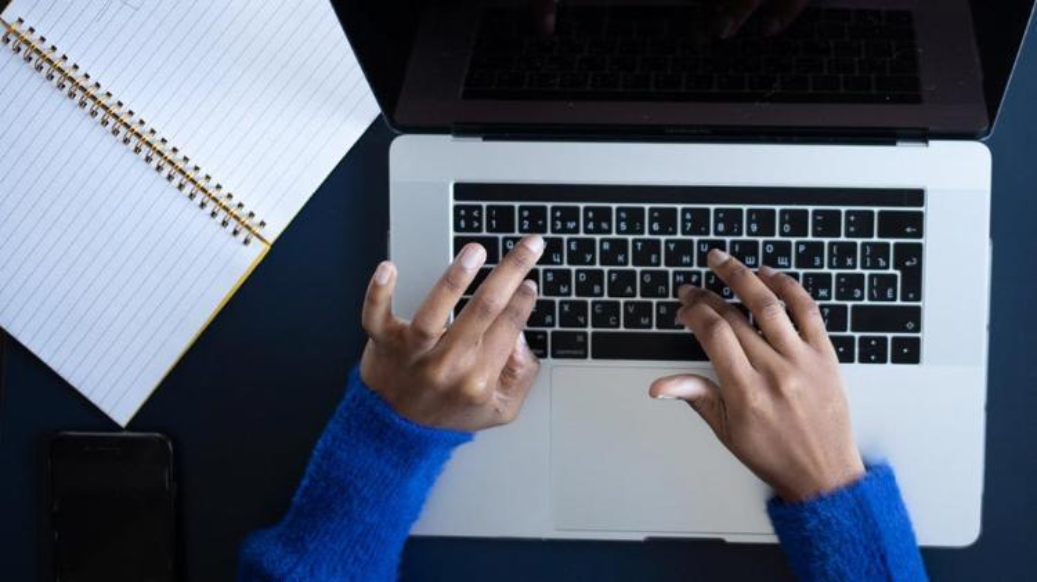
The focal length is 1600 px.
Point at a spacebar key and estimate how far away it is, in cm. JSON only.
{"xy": [646, 346], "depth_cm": 95.0}
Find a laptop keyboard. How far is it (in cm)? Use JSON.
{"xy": [672, 245], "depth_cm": 94.7}
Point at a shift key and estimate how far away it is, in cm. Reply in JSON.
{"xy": [886, 318], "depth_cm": 94.0}
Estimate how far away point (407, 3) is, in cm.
86.0
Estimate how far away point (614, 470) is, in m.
0.96
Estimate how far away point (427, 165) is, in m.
0.95
